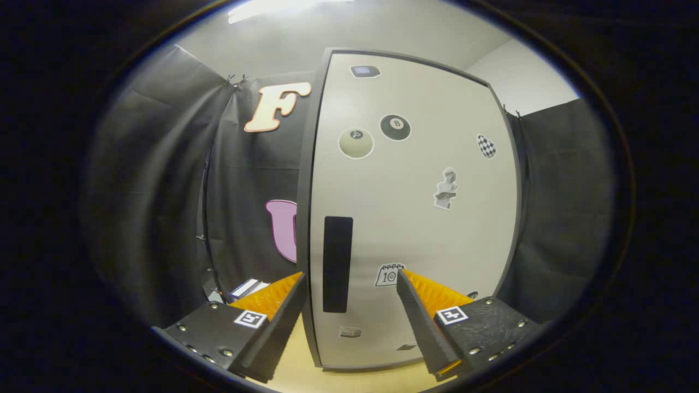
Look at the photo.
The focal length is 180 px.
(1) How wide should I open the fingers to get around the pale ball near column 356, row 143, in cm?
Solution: 4.4 centimetres
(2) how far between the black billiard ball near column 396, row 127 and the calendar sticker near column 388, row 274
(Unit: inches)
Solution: 9.1 inches
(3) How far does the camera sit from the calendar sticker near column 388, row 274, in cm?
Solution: 21.9 centimetres
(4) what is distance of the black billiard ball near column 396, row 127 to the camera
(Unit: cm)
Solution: 22.4 centimetres
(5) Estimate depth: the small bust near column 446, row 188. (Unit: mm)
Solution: 230 millimetres
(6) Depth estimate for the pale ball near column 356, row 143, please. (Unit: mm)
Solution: 218 millimetres
